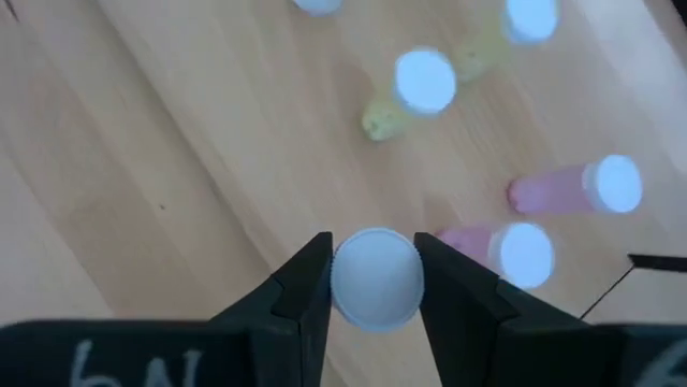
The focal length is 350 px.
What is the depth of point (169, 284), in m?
0.207
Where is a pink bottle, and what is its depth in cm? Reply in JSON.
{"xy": [597, 186], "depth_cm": 15.6}
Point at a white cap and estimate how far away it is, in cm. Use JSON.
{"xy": [378, 275], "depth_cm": 9.4}
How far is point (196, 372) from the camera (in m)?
0.035
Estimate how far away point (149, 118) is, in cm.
21.6
